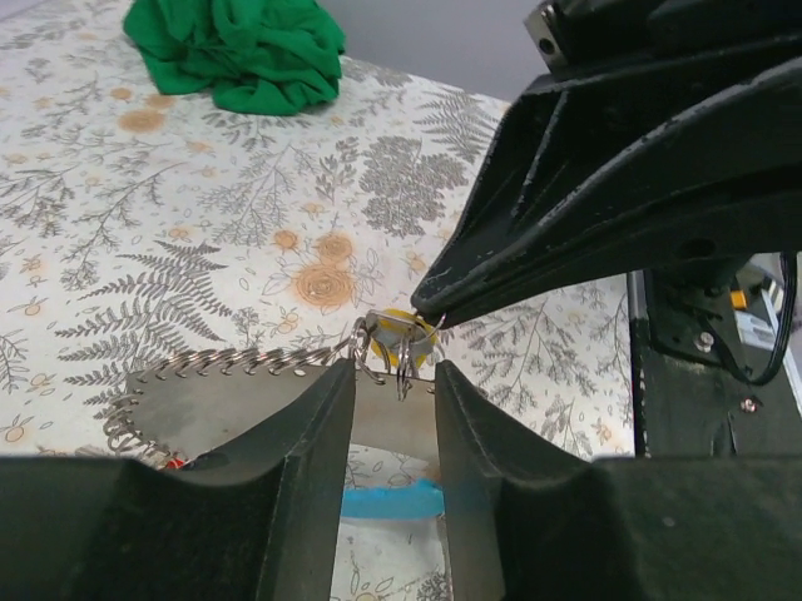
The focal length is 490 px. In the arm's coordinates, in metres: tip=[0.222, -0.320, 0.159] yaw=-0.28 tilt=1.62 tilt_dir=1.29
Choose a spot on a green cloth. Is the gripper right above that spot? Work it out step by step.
Green cloth: pixel (266, 55)
Going straight down, the gripper lands at: (358, 503)
Error right in the image ≈ -0.119 m
Error up in the image ≈ 0.420 m
Image right, in the arm's axes = (cos(yaw), sin(yaw)) = (cos(-0.28), sin(-0.28)) = (0.961, -0.276)
Image up, in the arm's axes = (-sin(yaw), cos(yaw)) = (0.276, 0.961)
Move = error right * image right + error up * image up = -0.119 * (0.961, -0.276) + 0.420 * (0.276, 0.961) = (0.002, 0.436) m
Target = tip + move = (0.222, -0.320) + (0.002, 0.436) = (0.224, 0.116) m
Length of the move = sqrt(0.002^2 + 0.436^2) = 0.436 m
Lined up (within 0.02 m)? 0.436 >= 0.02, so no
